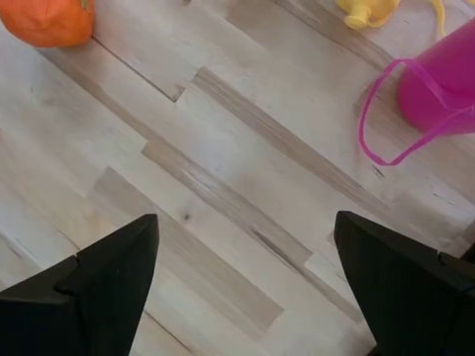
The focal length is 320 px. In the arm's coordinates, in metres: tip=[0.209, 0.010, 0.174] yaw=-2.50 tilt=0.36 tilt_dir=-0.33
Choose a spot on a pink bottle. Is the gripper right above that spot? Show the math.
Pink bottle: at (470, 83)
Spot straight below the gripper: (279, 182)
Error right in the picture ≈ 0.103 m
Error up in the picture ≈ 0.063 m
Picture right, in the arm's axes = (cos(yaw), sin(yaw)) = (cos(-2.50), sin(-2.50)) = (-0.801, -0.598)
Picture up, in the arm's axes = (-sin(yaw), cos(yaw)) = (0.598, -0.801)
Move = error right · picture right + error up · picture up = 0.103 · (-0.801, -0.598) + 0.063 · (0.598, -0.801) = (-0.045, -0.112) m
Target = tip + move = (0.209, 0.010) + (-0.045, -0.112) = (0.164, -0.102) m
Length of the move = √((-0.045)² + (-0.112)²) = 0.121 m
Lined up (within 0.02 m)? 0.121 ≥ 0.02, so no
